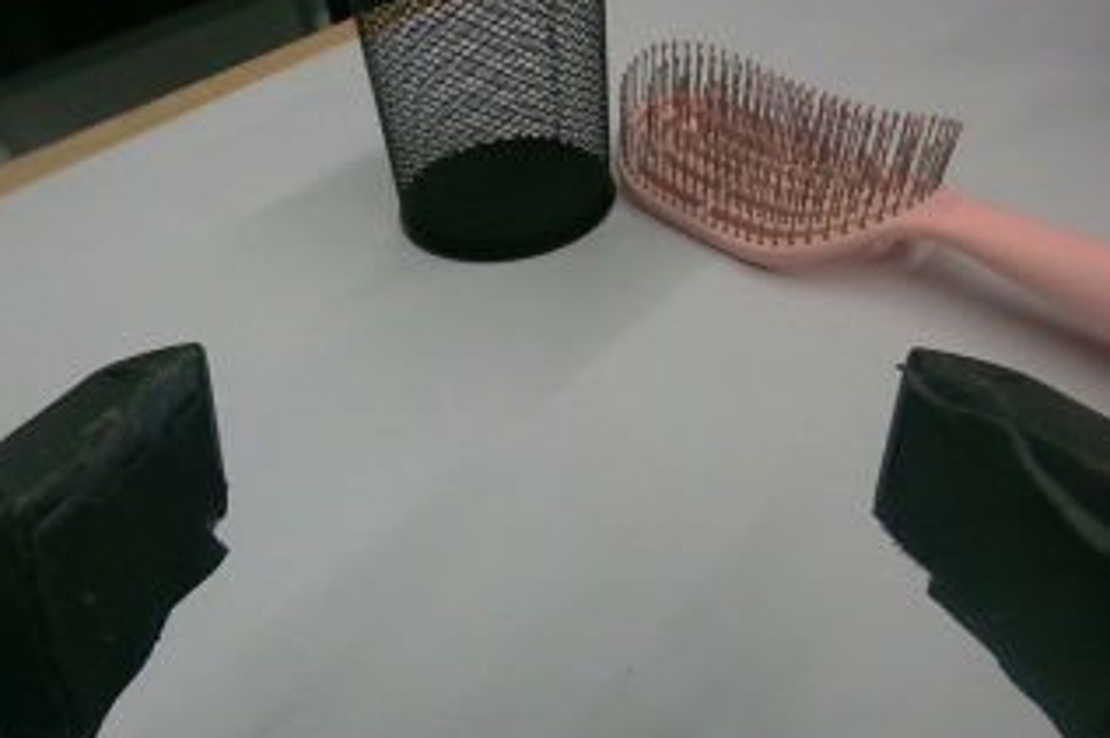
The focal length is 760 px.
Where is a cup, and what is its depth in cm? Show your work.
Position in the image: (495, 113)
Edges: (383, 130), (607, 118)
Size in pixels = sqrt((607 - 383)^2 + (130 - 118)^2) = 224 px
Actual size: about 7.9 cm
Distance from the camera = focal length * actual size / size in pixels = 760 * 7.9 / 224 = 26.8 cm
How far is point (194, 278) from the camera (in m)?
0.288
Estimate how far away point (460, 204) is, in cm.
27.6
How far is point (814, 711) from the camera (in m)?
0.145
